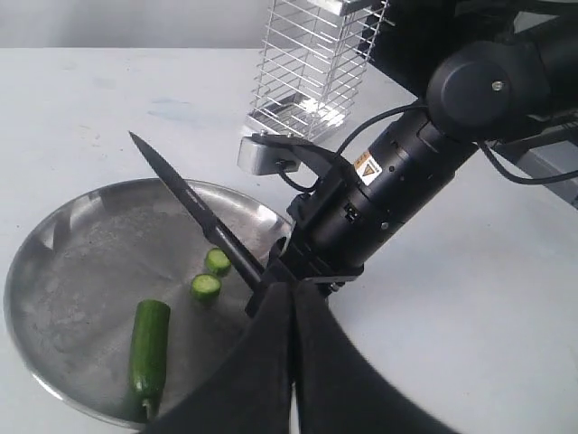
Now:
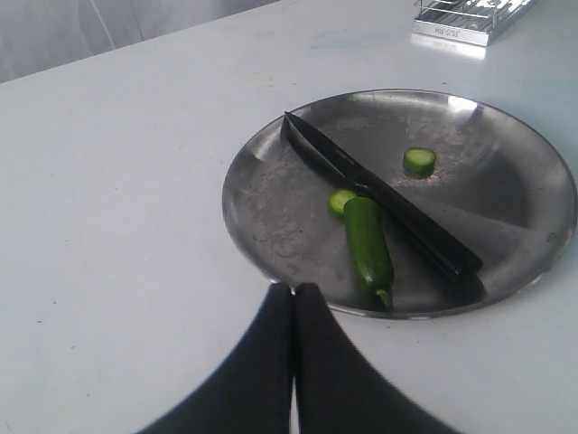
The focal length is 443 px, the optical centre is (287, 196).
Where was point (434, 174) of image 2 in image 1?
[228, 277]
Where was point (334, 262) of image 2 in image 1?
[114, 362]
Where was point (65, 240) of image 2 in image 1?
out of view
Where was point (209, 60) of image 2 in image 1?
[35, 95]
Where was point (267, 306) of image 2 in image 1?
on the gripper
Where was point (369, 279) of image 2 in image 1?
[140, 388]
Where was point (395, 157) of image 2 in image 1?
[199, 253]
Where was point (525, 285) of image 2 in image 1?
hidden
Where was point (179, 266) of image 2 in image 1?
out of view
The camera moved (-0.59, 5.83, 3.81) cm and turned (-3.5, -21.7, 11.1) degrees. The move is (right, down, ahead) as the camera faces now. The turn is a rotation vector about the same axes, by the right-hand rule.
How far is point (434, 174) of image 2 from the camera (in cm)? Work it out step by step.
Match in image 1: (228, 277)
Lens distortion: small
Without the rotation = (228, 277) rotated by (3.5, 21.7, -11.1) degrees = (412, 244)
Disparity in y = 244 − 174 = 70 px
Pixels from centre = 244 − 196 = 48 px
Depth = (focal length × move down − pixels from centre × move ahead) / disparity = (443 × 5.83 − 48 × 3.81) / 70 = (2582.69 − 182.88) / 70 = 2399.81 / 70 = 34.3 cm
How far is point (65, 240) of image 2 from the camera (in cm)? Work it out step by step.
Match in image 1: out of view, so can't triangulate
Depth ≈ 34.0 cm
